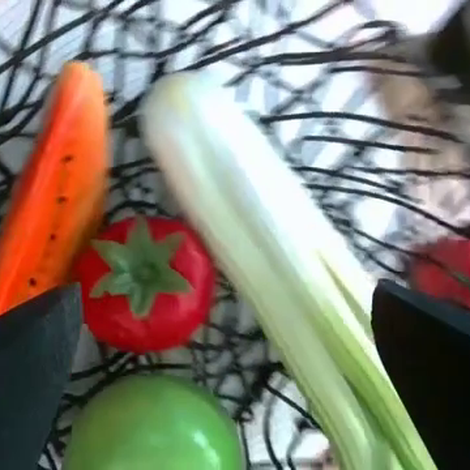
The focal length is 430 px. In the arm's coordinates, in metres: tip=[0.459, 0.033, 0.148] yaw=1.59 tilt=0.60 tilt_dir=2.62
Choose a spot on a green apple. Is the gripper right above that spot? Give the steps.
Green apple: at (158, 424)
Where the gripper would land: (157, 302)
Gap right in the picture ≈ 0.001 m
Gap up in the picture ≈ -0.051 m
Picture right, in the arm's axes = (cos(yaw), sin(yaw)) = (cos(1.59), sin(1.59)) = (-0.019, 1.000)
Picture up, in the arm's axes = (-sin(yaw), cos(yaw)) = (-1.000, -0.019)
Move = gap right × picture right + gap up × picture up = 0.001 × (-0.019, 1.000) + (-0.051) × (-1.000, -0.019) = (0.051, 0.002) m
Target = tip + move = (0.459, 0.033) + (0.051, 0.002) = (0.510, 0.035) m
Distance to move = √(0.051² + 0.002²) = 0.051 m
Lined up (within 0.02 m)? 0.051 ≥ 0.02, so no
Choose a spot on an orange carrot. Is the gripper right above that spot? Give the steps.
Orange carrot: at (41, 196)
Where the gripper would land: (157, 302)
Gap right in the picture ≈ -0.050 m
Gap up in the picture ≈ 0.042 m
Picture right, in the arm's axes = (cos(yaw), sin(yaw)) = (cos(1.59), sin(1.59)) = (-0.019, 1.000)
Picture up, in the arm's axes = (-sin(yaw), cos(yaw)) = (-1.000, -0.019)
Move = gap right × picture right + gap up × picture up = -0.050 × (-0.019, 1.000) + 0.042 × (-1.000, -0.019) = (-0.041, -0.051) m
Target = tip + move = (0.459, 0.033) + (-0.041, -0.051) = (0.418, -0.018) m
Distance to move = √((-0.041)² + (-0.051)²) = 0.065 m
Lined up (within 0.02 m)? 0.065 ≥ 0.02, so no
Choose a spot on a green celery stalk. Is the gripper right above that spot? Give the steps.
Green celery stalk: at (276, 248)
Where the gripper would land: (157, 302)
Gap right in the picture ≈ 0.045 m
Gap up in the picture ≈ 0.023 m
Picture right, in the arm's axes = (cos(yaw), sin(yaw)) = (cos(1.59), sin(1.59)) = (-0.019, 1.000)
Picture up, in the arm's axes = (-sin(yaw), cos(yaw)) = (-1.000, -0.019)
Move = gap right × picture right + gap up × picture up = 0.045 × (-0.019, 1.000) + 0.023 × (-1.000, -0.019) = (-0.024, 0.045) m
Target = tip + move = (0.459, 0.033) + (-0.024, 0.045) = (0.435, 0.078) m
Distance to move = √((-0.024)² + 0.045²) = 0.051 m
Lined up (within 0.02 m)? 0.051 ≥ 0.02, so no
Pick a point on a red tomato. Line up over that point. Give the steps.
Red tomato: at (142, 282)
Where the gripper would land: (157, 302)
Gap right in the picture ≈ -0.007 m
Gap up in the picture ≈ 0.008 m
Picture right, in the arm's axes = (cos(yaw), sin(yaw)) = (cos(1.59), sin(1.59)) = (-0.019, 1.000)
Picture up, in the arm's axes = (-sin(yaw), cos(yaw)) = (-1.000, -0.019)
Move = gap right × picture right + gap up × picture up = -0.007 × (-0.019, 1.000) + 0.008 × (-1.000, -0.019) = (-0.008, -0.007) m
Target = tip + move = (0.459, 0.033) + (-0.008, -0.007) = (0.451, 0.026) m
Distance to move = √((-0.008)² + (-0.007)²) = 0.011 m
Lined up before the move (within 0.02 m)? 0.011 < 0.02, so yes
